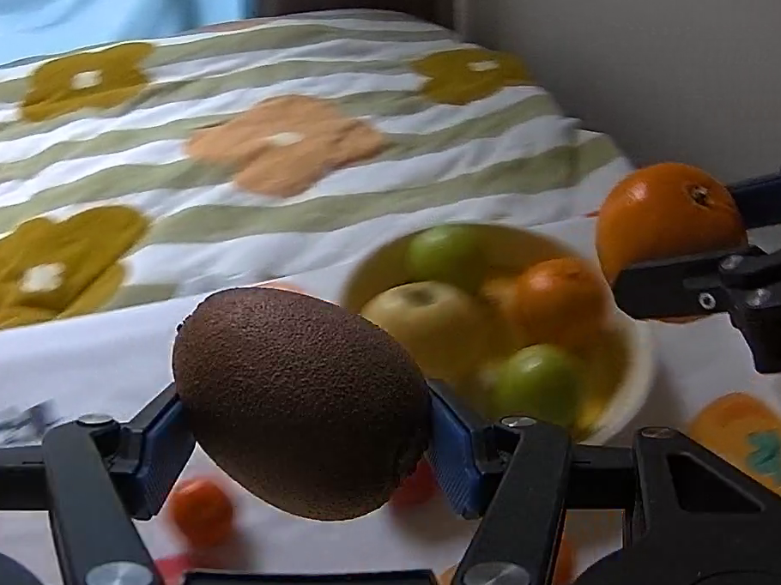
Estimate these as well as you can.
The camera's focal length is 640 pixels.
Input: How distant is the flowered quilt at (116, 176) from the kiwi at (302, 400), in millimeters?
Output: 837 mm
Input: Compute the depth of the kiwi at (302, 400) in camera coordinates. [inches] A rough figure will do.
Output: 5 in
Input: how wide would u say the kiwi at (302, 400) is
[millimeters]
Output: 59 mm
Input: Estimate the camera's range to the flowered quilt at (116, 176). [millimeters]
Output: 900 mm
